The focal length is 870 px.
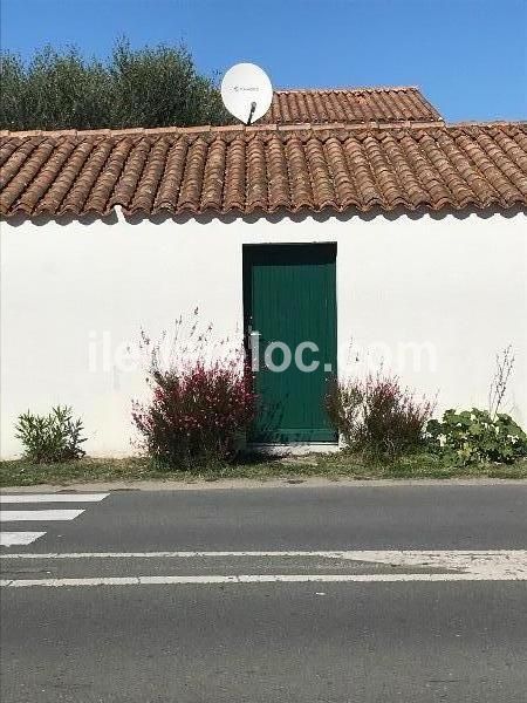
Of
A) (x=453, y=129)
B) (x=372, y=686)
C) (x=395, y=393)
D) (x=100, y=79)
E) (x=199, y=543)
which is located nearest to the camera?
(x=372, y=686)

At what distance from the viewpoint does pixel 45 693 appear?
4156 mm

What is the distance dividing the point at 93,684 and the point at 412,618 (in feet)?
6.32

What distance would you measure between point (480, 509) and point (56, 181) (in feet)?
24.5

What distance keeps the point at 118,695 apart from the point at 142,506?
434cm

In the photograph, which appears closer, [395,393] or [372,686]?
[372,686]

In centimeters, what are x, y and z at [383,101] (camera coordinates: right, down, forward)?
(352, -733, 2538)

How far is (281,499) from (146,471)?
2.31m

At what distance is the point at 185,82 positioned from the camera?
24781 millimetres

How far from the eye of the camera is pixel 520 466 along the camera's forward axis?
1030 cm

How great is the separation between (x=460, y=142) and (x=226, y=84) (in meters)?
4.40

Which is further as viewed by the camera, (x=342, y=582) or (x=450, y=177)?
(x=450, y=177)

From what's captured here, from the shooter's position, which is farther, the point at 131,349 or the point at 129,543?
the point at 131,349

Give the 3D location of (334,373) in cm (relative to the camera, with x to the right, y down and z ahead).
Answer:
(95, 29, 1157)

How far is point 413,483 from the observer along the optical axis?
948cm

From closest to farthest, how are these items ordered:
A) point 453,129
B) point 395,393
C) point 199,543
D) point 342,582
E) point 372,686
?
point 372,686 → point 342,582 → point 199,543 → point 395,393 → point 453,129

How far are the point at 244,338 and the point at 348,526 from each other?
177 inches

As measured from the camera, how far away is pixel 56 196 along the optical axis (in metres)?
11.5

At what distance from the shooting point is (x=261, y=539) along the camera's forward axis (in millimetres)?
7020

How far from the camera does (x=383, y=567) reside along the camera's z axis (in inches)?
242

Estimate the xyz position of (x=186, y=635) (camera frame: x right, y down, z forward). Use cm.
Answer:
(-43, 160, 487)

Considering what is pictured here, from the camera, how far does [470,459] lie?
34.2ft

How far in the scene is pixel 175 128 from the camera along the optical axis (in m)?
14.4
